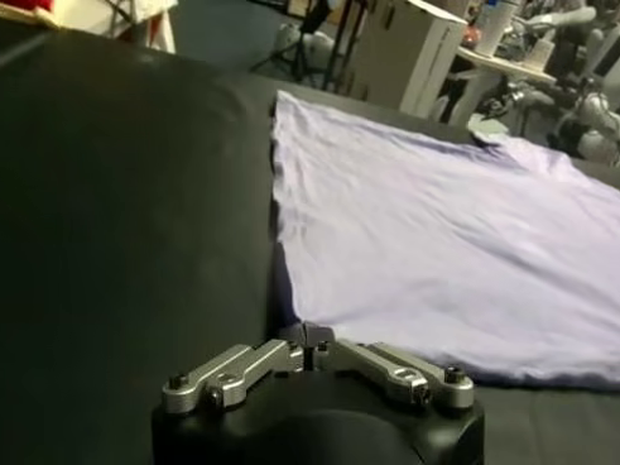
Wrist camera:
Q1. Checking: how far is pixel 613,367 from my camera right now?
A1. Around 304 millimetres

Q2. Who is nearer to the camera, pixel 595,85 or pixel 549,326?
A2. Pixel 549,326

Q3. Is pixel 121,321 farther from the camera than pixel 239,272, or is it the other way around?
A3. Pixel 239,272

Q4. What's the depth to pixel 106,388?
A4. Around 190 millimetres

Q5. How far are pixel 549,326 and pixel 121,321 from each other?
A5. Around 307 millimetres

